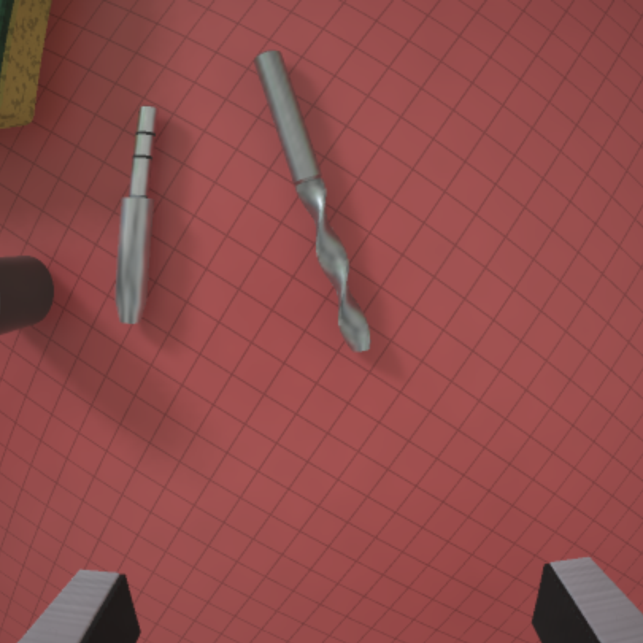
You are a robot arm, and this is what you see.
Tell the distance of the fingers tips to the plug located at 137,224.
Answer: 11.9 cm
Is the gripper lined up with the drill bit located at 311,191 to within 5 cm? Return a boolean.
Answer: false
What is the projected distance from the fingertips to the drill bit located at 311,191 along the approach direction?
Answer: 7.7 cm
